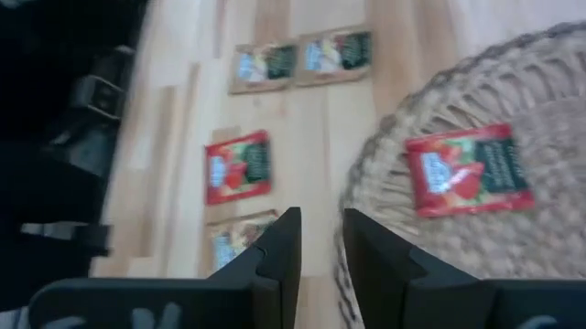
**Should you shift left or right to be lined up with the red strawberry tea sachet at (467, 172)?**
right

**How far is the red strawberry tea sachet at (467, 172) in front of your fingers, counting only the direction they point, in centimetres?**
11.3 centimetres

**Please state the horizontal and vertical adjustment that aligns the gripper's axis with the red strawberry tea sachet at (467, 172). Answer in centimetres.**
right by 12.0 centimetres / down by 2.7 centimetres

